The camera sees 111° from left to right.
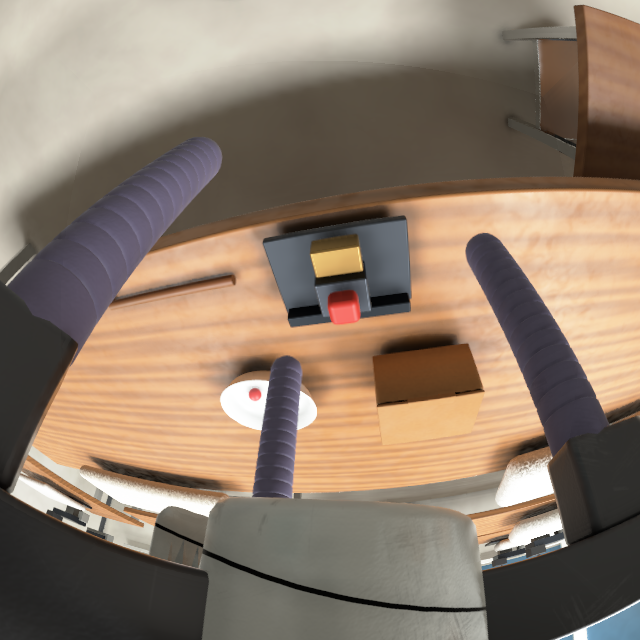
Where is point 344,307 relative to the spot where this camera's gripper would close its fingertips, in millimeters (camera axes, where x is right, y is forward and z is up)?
(23, 211, -11)

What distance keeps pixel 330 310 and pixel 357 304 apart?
30 millimetres

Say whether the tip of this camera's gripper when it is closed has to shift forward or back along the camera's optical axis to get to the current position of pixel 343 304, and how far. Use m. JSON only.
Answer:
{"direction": "forward", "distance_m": 0.210}

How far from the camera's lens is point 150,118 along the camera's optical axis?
3.030 ft

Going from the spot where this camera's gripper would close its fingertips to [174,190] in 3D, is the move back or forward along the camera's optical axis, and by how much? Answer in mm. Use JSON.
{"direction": "back", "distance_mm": 68}

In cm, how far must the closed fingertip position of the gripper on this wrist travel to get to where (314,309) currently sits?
29.1

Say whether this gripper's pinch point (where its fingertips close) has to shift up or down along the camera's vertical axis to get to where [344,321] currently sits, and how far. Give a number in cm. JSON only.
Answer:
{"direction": "down", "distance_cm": 2.6}

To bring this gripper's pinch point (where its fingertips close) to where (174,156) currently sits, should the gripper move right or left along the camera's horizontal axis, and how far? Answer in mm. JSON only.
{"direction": "left", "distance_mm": 43}

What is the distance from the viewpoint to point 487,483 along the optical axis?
10.811 feet

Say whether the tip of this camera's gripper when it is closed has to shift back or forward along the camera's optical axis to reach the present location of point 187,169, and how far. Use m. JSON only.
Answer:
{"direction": "back", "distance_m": 0.061}

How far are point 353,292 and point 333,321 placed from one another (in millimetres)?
39

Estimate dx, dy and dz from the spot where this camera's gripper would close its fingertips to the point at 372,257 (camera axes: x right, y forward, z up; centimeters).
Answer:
(6.0, 24.6, 5.0)

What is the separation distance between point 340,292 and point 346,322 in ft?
0.111

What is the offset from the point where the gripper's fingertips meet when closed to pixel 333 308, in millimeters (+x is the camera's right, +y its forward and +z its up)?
(12, 213, -12)

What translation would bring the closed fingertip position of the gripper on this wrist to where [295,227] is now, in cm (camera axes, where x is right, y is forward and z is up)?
(-3.3, 25.7, 9.0)

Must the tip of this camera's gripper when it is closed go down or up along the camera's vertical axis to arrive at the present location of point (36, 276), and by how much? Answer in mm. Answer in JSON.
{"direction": "down", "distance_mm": 18}

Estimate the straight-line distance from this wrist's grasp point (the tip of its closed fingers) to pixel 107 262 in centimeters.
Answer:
10.0

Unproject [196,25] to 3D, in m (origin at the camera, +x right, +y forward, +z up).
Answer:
(-0.396, 0.708, 0.945)

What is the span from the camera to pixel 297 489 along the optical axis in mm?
1057

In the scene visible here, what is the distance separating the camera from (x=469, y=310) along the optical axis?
0.476 meters
